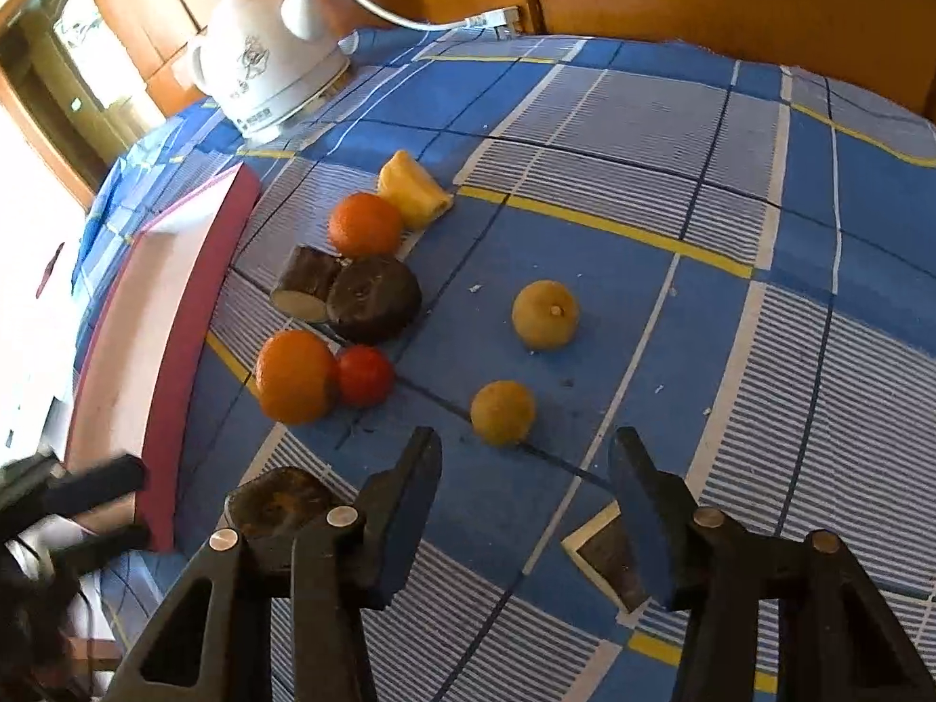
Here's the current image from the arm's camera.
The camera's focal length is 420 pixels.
Would a rightward swipe starting at the small pale yellow fruit at 504,409, as seen by the camera, head toward the white kettle? No
Does reaching the white kettle with the camera take a longer move than reaching the small pale yellow fruit at 504,409? Yes
Sweeping your eyes across the image from right to left, which do you reach first, the white kettle or the small pale yellow fruit at 504,409? The small pale yellow fruit
Does the small red fruit at 364,373 fail to be nearer the camera than the white kettle? No
